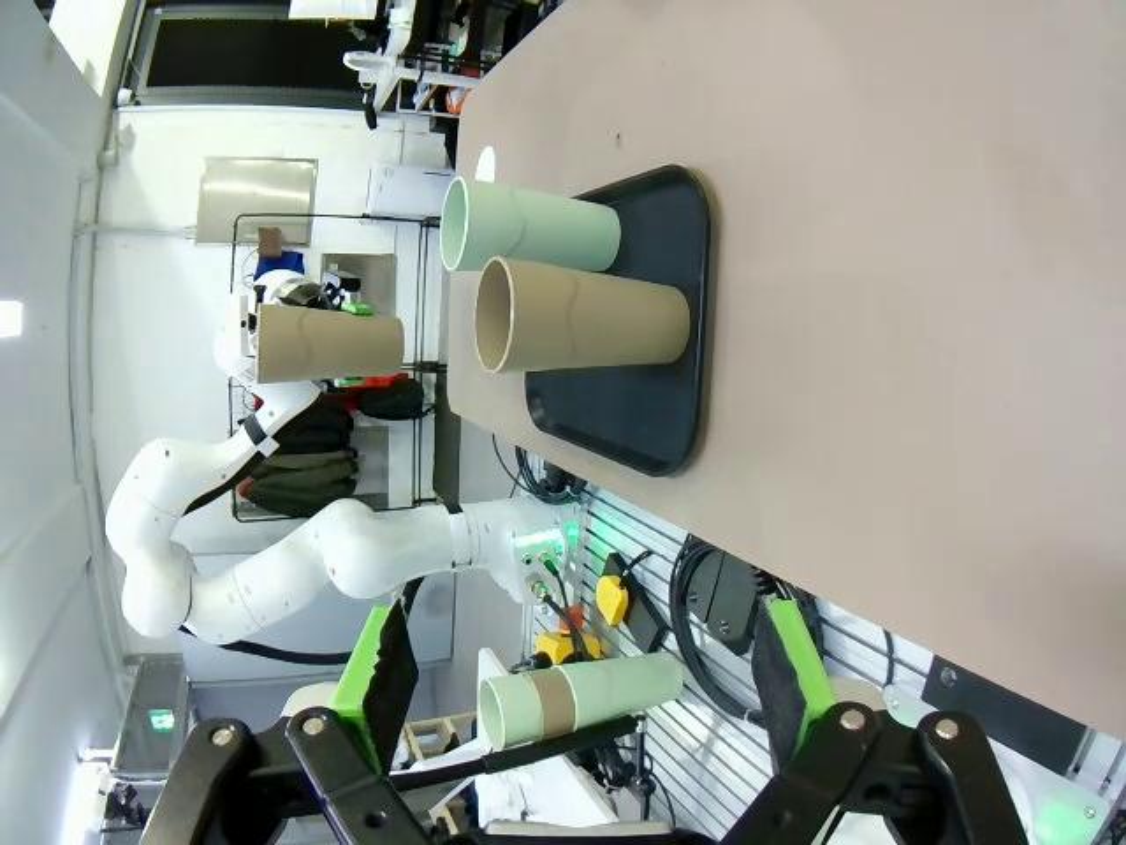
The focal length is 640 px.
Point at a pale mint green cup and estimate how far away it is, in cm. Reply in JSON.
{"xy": [489, 219], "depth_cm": 51.7}
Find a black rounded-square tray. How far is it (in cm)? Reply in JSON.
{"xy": [636, 414], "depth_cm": 58.1}
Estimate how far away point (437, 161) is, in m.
4.19
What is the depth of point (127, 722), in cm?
332.2
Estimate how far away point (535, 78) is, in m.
0.77
